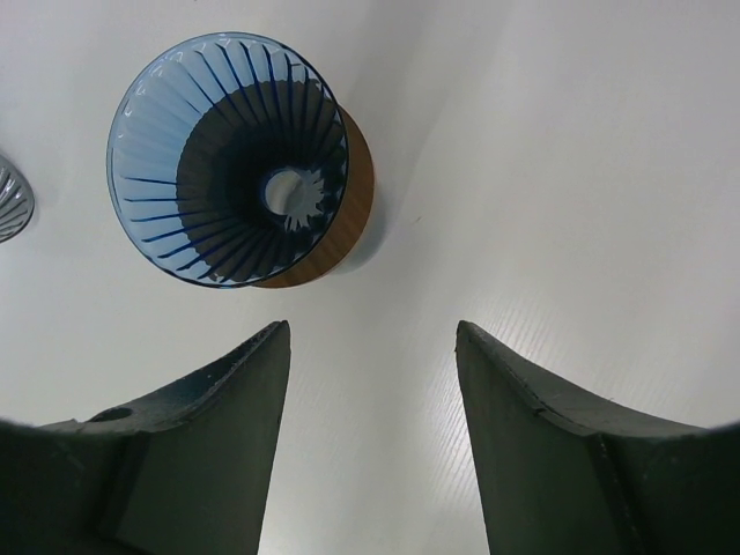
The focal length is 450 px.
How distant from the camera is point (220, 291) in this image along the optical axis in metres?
0.372

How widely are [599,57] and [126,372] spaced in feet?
1.487

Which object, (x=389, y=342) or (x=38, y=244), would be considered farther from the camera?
(x=38, y=244)

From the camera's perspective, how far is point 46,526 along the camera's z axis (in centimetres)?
4.5

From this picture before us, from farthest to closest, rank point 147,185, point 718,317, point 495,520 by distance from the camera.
point 718,317, point 147,185, point 495,520

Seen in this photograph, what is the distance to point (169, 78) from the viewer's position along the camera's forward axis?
0.578 feet

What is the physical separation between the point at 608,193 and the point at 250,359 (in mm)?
312

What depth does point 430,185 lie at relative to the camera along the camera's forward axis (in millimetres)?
347

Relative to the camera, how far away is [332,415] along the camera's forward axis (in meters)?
0.363

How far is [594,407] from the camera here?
7.9 cm

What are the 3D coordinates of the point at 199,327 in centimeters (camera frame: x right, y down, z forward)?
(-14.6, 3.9, 37.5)

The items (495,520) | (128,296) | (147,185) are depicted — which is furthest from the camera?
(128,296)

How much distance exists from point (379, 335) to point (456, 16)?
25.1 centimetres

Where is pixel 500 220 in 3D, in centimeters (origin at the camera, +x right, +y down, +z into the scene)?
(9.4, -4.5, 34.2)

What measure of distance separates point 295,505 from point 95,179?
32.3cm

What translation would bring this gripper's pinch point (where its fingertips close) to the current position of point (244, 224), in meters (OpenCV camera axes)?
(-0.063, -0.044, 0.073)

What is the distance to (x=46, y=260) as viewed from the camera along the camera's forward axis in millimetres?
391

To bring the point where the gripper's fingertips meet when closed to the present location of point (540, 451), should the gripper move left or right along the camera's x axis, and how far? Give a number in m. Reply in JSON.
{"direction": "right", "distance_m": 0.028}

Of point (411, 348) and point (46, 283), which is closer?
point (411, 348)

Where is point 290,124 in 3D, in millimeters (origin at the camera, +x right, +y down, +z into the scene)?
(-39, -72, 207)

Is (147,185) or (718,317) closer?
(147,185)

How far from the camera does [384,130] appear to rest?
35.0 cm

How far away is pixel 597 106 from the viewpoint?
1.082ft

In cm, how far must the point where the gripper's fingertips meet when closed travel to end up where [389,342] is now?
20.9

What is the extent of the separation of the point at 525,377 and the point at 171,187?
171 mm

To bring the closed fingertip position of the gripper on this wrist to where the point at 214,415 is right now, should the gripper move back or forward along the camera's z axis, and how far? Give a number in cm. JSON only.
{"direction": "back", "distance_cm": 6.9}

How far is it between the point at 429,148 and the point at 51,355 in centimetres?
37.0
